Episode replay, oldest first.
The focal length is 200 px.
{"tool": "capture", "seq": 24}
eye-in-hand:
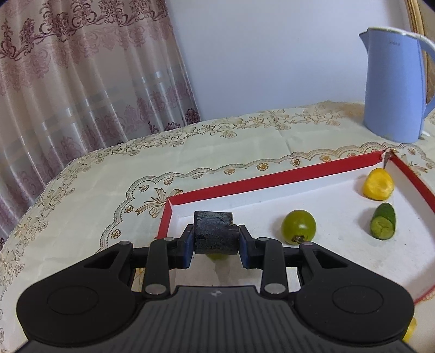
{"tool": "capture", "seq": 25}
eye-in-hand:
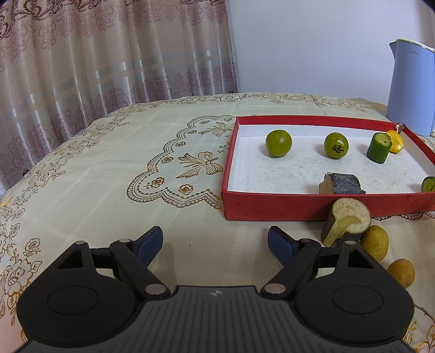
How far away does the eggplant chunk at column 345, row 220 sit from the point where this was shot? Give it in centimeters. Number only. 12.3
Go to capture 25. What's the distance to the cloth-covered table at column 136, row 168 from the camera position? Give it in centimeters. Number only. 28.4
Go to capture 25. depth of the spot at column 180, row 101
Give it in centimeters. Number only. 59.5
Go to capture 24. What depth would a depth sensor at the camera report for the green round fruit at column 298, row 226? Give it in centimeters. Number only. 16.9
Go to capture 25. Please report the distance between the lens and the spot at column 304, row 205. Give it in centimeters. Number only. 15.1
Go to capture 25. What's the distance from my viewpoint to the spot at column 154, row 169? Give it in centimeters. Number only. 27.3
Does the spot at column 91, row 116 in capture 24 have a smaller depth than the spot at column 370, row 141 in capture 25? nope
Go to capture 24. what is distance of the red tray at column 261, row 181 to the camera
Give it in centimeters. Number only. 23.7
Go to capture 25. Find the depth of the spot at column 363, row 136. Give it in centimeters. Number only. 27.5
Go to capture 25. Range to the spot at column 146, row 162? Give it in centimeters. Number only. 29.4
